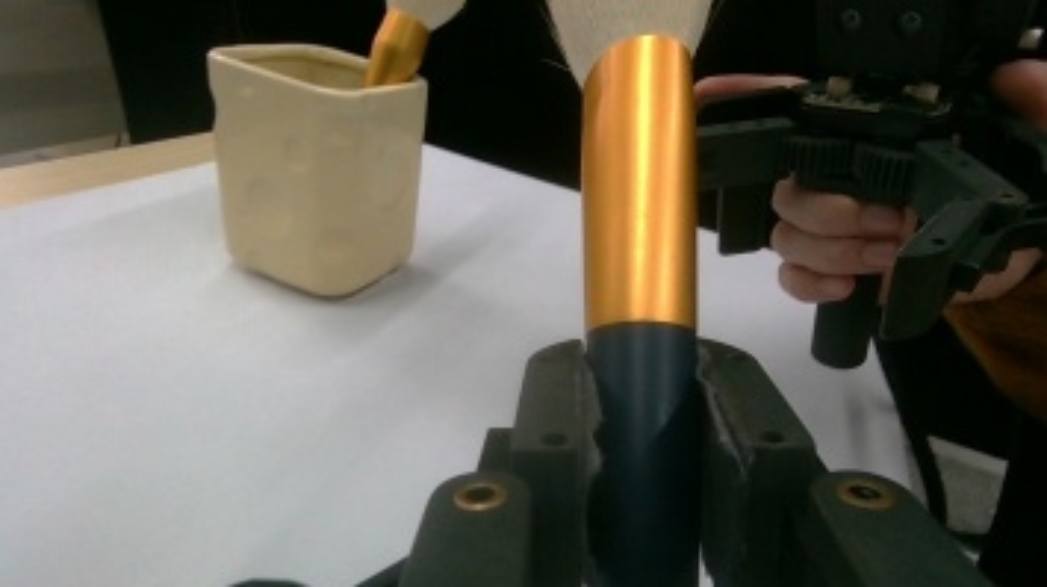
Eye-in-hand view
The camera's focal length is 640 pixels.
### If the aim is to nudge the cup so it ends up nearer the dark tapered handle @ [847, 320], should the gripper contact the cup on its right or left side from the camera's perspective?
left

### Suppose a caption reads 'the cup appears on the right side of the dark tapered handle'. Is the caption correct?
no

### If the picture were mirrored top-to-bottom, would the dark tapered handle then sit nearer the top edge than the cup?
yes

